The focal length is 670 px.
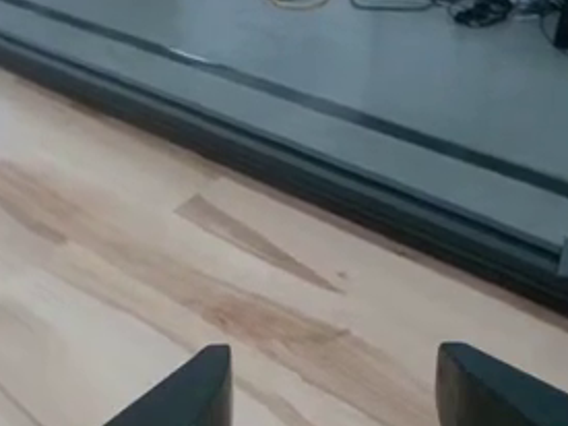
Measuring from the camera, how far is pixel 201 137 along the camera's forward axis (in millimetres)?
400

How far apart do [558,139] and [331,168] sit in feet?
6.149

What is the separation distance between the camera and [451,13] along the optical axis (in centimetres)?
282.3

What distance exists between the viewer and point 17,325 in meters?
0.290

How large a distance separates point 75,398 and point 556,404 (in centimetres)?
21.8

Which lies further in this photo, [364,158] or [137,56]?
[137,56]

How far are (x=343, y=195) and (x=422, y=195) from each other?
4.0 cm

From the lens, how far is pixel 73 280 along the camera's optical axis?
0.313 m

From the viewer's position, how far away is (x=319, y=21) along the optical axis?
2.792 m

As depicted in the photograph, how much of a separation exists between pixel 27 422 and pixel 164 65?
7.782ft

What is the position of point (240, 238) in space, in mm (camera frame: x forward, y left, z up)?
(336, 22, -13)

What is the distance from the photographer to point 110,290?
0.308 m

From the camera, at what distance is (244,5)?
116.14 inches

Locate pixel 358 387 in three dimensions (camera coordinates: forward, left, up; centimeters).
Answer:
(26.2, -2.9, -6.9)

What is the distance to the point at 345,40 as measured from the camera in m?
2.657

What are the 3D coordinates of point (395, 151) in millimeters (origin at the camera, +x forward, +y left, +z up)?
(2011, -329, 179)

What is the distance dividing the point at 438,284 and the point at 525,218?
1537mm

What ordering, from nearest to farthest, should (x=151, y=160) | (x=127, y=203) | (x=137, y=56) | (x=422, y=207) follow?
(x=422, y=207), (x=127, y=203), (x=151, y=160), (x=137, y=56)

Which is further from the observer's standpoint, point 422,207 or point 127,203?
point 127,203

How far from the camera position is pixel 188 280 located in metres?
0.313

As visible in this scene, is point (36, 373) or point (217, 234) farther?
point (217, 234)

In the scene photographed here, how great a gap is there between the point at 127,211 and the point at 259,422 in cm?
15.2

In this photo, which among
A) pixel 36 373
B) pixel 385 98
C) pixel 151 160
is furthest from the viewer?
pixel 385 98
